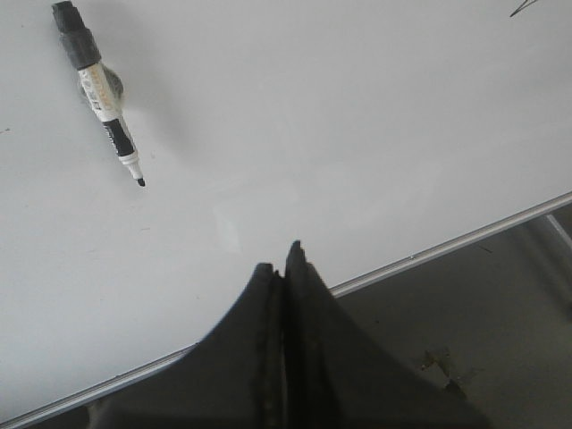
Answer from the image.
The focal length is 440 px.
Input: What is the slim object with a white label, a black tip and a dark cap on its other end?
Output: It is a black marker pen.
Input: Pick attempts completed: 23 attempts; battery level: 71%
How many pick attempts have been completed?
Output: 23 pick attempts have been completed.
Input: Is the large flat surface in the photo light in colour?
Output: Yes, the large flat surface is a pale whitish grey.
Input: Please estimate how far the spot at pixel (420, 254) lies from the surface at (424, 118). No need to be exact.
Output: In the real scene, the spot at pixel (420, 254) and the surface at (424, 118) are separated by 17 cm, point to point.
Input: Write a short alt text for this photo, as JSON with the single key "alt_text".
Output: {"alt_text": "A black marker lying on a pale flat surface, with a dark gripper at the bottom of the view"}
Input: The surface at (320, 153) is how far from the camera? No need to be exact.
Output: Along the camera's viewing axis, the surface at (320, 153) is 41 cm out.
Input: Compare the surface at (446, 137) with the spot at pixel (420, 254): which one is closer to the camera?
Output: Between the spot at pixel (420, 254) and the surface at (446, 137), the nearer to the camera turns out to be the surface at (446, 137).
